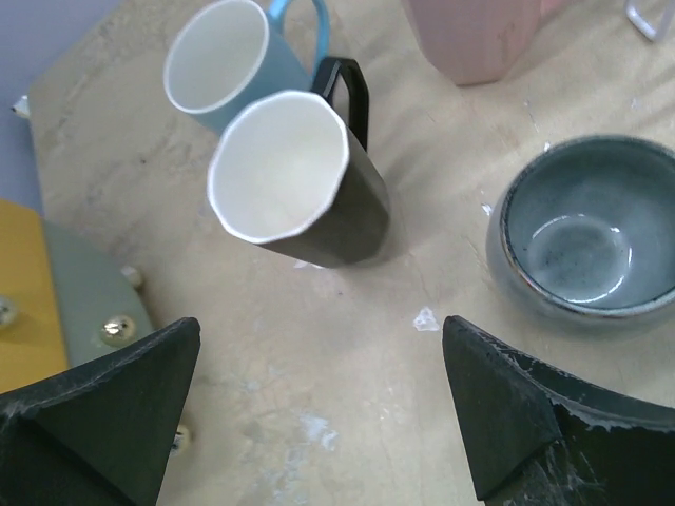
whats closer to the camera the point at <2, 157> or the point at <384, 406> the point at <384, 406>
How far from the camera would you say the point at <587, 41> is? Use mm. 273mm
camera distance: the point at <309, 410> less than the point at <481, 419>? no
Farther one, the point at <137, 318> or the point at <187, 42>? the point at <137, 318>
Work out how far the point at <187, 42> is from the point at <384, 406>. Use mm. 283mm
